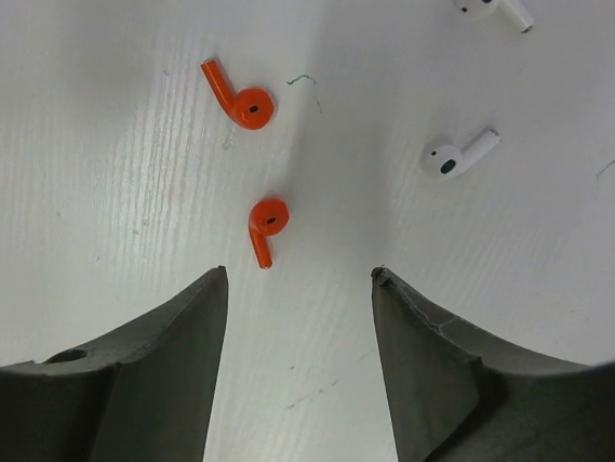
The camera is separated from pixel <232, 381> by 22 cm.
Looking at pixel <589, 271> and pixel <49, 95>, the one further back is pixel <589, 271>.
Given pixel <293, 454> and pixel <396, 194>, the farther one from the lens is pixel <293, 454>.
Relative to the camera, pixel <131, 280> sits at a depth of 19 cm.
The distance from the camera to pixel <515, 146> is 17 cm.
